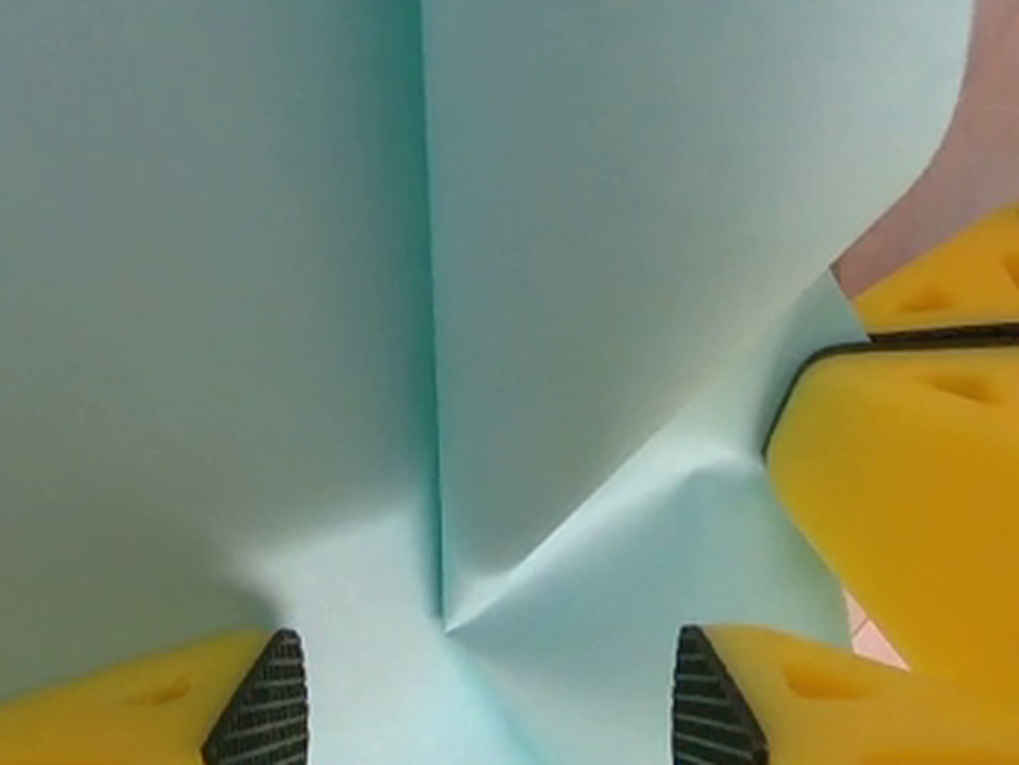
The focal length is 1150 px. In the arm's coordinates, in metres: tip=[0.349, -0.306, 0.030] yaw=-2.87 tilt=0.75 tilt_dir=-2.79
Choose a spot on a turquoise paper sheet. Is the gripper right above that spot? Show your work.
Turquoise paper sheet: pixel (285, 39)
Where the gripper would land: (393, 614)
Error right in the picture: about -0.008 m
Error up in the picture: about 0.052 m
Picture right, in the arm's axes = (cos(yaw), sin(yaw)) = (cos(-2.87), sin(-2.87)) = (-0.963, -0.268)
Picture up, in the arm's axes = (-sin(yaw), cos(yaw)) = (0.268, -0.963)
Move = error right * picture right + error up * picture up = -0.008 * (-0.963, -0.268) + 0.052 * (0.268, -0.963) = (0.022, -0.048) m
Goal = tip + move = (0.349, -0.306) + (0.022, -0.048) = (0.371, -0.354) m
Length of the move = sqrt(0.022^2 + (-0.048)^2) = 0.053 m
Lined up (within 0.02 m)? 0.053 >= 0.02, so no
